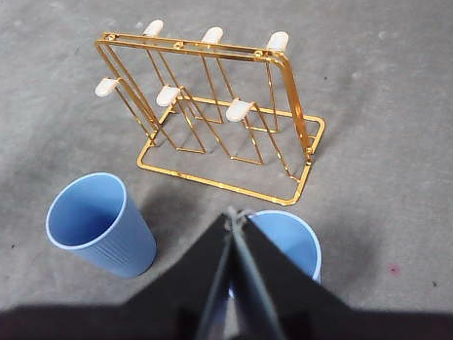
Which way should the end effector shift to line up with the blue ribbed plastic cup @ (94, 222), left or right?
left
what is distance of the blue ribbed plastic cup @ (94, 222) to the camera
Measure in mm. No need to be exact. Leave out the unit.
489
